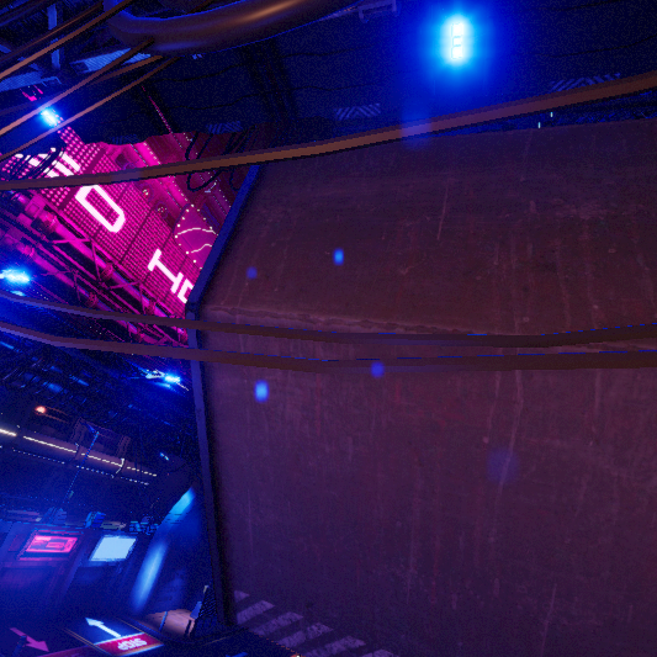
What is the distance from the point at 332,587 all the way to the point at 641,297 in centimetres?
459

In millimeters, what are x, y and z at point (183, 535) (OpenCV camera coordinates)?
(-11561, 16268, 31061)

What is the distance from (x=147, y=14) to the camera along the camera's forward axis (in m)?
5.24

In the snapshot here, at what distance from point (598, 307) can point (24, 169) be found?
3053 centimetres

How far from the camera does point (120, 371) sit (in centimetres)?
1744

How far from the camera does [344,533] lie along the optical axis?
4.72m

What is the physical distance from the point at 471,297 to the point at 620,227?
146 cm

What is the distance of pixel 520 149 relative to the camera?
14.6 ft

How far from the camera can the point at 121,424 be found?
20.7 metres

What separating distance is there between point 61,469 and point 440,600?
3289 cm

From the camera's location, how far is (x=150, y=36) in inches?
90.1

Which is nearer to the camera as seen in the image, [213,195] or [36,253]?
[36,253]

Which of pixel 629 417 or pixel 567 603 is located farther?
pixel 567 603

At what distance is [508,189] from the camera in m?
4.24

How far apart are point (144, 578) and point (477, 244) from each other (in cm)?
3352

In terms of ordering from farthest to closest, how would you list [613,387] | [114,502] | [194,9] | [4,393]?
[114,502], [4,393], [613,387], [194,9]

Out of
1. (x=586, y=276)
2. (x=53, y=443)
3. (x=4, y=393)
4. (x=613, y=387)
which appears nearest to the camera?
(x=613, y=387)

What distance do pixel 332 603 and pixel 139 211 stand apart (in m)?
32.6

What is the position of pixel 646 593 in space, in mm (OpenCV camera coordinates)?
(2744, 2293, 3690)

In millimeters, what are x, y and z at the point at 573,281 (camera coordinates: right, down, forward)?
(2129, -417, 3571)

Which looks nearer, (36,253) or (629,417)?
(629,417)

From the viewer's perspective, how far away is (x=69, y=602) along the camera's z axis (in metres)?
24.8

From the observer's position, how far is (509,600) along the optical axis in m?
4.19
